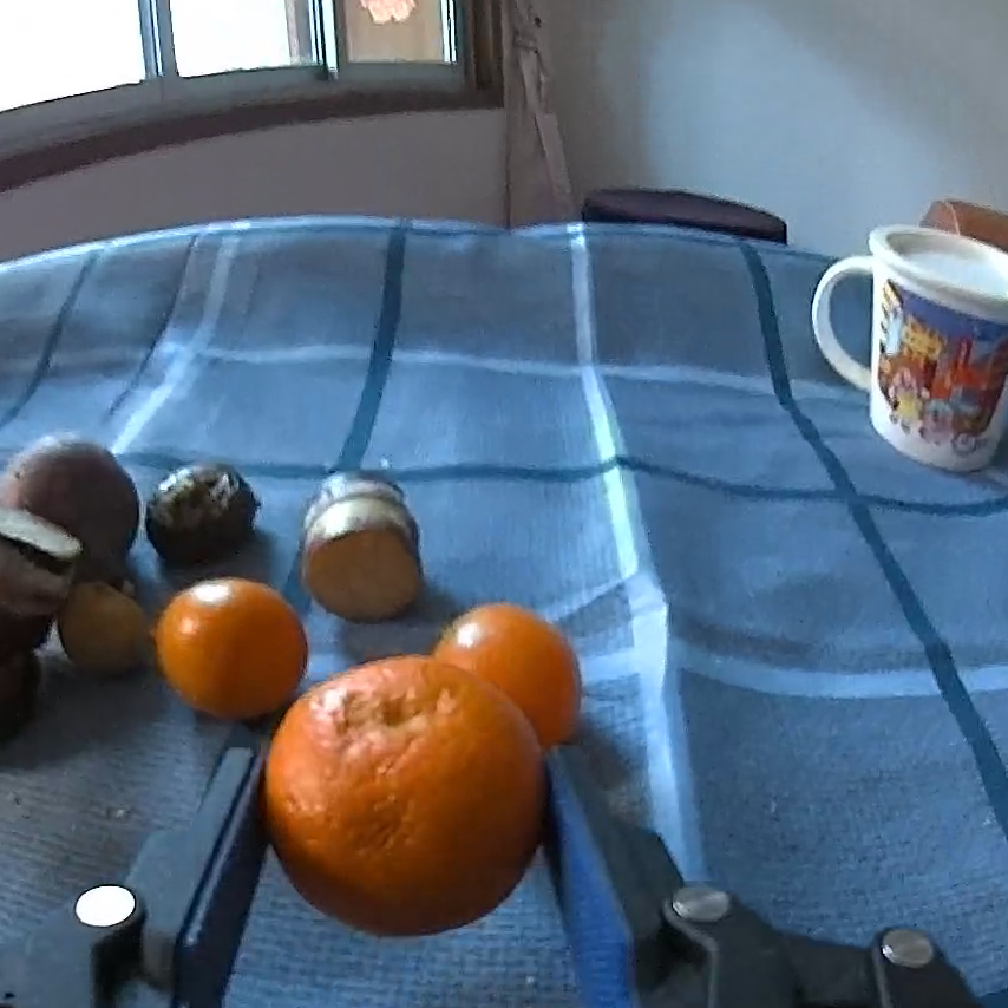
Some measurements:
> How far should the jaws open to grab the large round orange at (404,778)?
Maybe 4.2cm.
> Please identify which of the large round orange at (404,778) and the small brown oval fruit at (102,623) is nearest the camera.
The large round orange is nearer.
